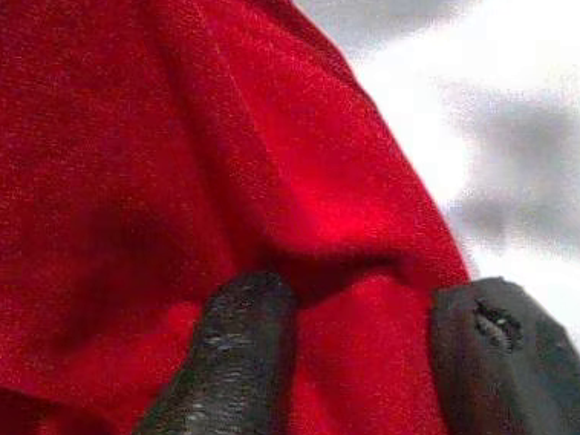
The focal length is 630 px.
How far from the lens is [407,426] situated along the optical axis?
3.05 inches

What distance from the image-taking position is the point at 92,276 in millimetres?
96

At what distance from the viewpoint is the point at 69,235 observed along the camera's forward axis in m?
0.093

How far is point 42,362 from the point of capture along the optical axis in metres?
0.094

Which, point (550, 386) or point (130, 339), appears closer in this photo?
point (550, 386)

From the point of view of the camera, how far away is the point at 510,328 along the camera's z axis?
73mm

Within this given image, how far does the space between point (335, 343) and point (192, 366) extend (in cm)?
2.9

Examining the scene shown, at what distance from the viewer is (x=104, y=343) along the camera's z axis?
0.319ft

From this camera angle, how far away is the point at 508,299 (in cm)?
7.7

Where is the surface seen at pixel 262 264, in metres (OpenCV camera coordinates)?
(-0.004, 0.008, 0.100)

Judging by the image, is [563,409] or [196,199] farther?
[196,199]

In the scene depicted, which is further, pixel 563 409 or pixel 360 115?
pixel 360 115

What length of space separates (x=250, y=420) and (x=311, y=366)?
3.1cm

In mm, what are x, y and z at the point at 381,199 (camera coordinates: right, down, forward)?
(15, -3, 101)

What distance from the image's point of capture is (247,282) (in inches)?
3.47

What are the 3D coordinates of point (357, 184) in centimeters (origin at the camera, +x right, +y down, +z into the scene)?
(1.1, -0.5, 10.1)

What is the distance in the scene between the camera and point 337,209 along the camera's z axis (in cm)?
10.0

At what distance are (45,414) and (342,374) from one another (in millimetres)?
48

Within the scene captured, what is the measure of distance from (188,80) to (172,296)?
0.111ft

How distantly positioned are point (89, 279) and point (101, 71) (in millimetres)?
31
